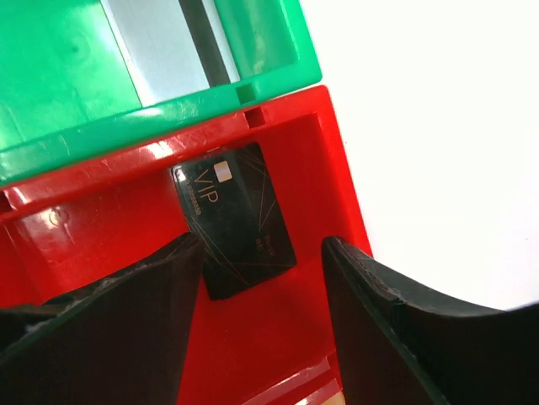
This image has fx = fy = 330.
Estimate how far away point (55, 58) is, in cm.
16.8
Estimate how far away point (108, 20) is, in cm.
17.3
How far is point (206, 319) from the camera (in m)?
0.20
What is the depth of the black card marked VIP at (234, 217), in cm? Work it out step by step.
Real size ≈ 8.3 cm
Edge pixels: (215, 156), (255, 284)
Apparent size = √((255 − 215)² + (284 − 156)²) = 134 px
Depth = focal length × real size / apparent size = 330 × 8.3 / 134 = 20.4 cm
